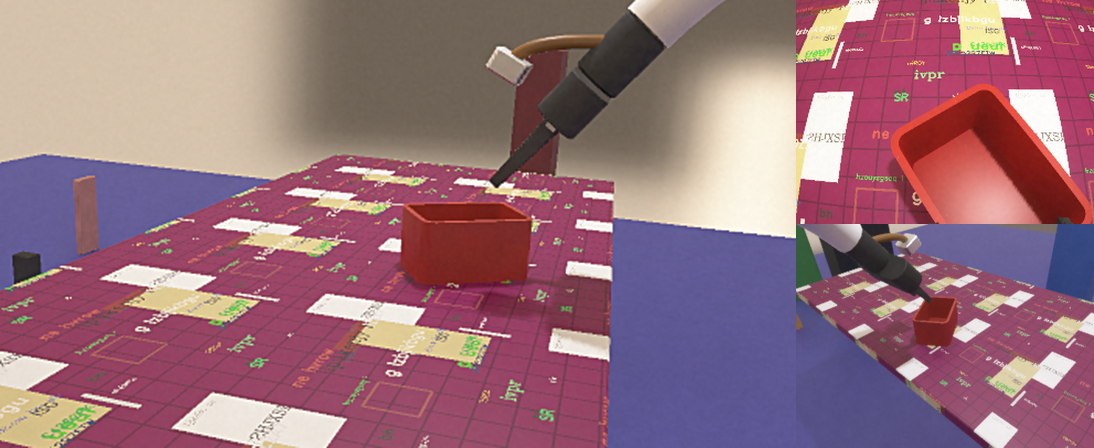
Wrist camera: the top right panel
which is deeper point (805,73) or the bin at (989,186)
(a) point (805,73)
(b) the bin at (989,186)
a
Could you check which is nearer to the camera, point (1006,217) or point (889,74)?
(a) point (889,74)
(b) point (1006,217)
b
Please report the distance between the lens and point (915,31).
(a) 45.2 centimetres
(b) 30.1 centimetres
b
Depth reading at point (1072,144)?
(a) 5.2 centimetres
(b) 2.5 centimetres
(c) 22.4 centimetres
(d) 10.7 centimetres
c
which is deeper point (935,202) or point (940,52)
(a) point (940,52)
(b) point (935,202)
a
